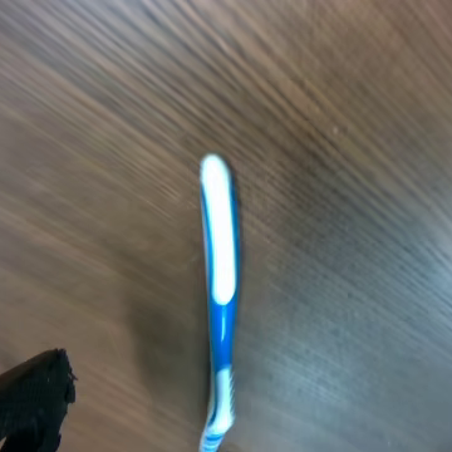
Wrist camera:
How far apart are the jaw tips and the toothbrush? 0.054 metres.
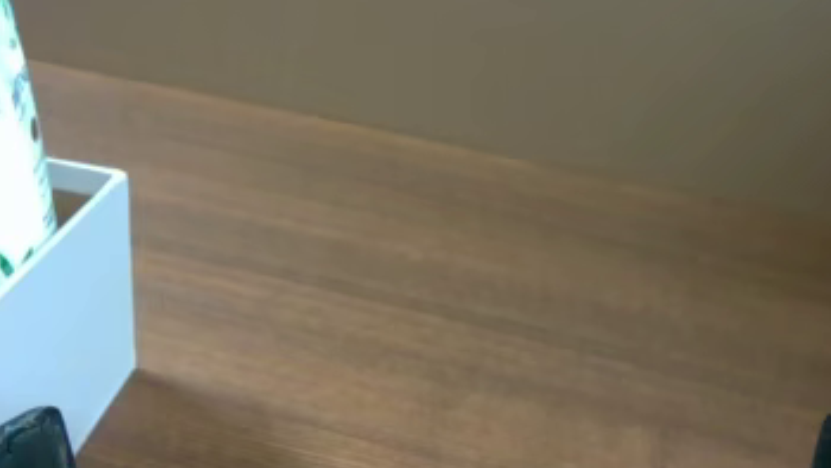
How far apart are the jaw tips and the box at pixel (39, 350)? 0.226 metres.
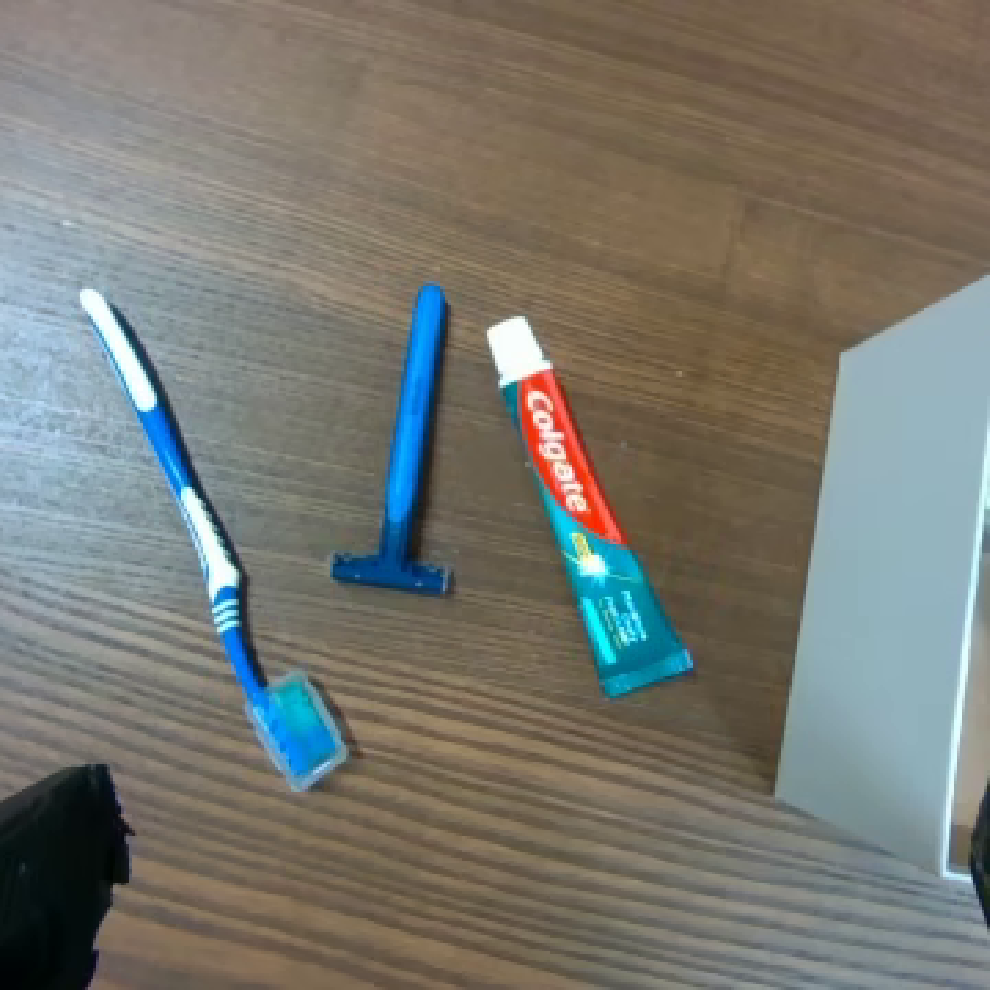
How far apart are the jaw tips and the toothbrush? 0.231 metres.
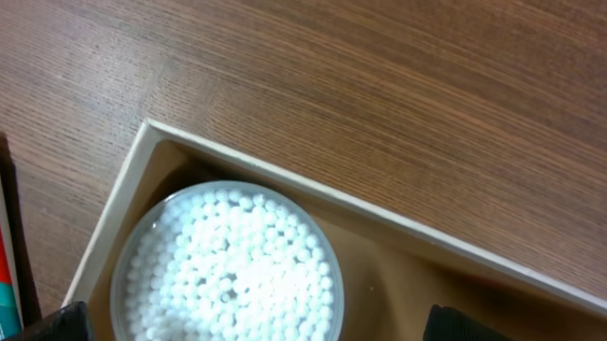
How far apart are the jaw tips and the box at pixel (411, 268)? 0.131 metres.
